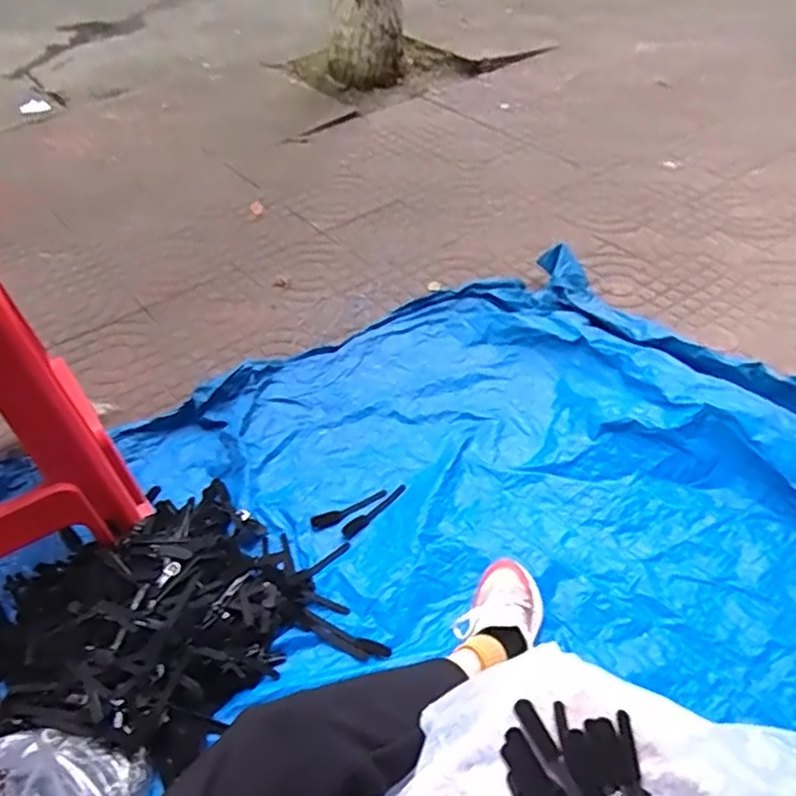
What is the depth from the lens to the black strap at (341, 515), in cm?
106.3
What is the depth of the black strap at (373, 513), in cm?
105.5
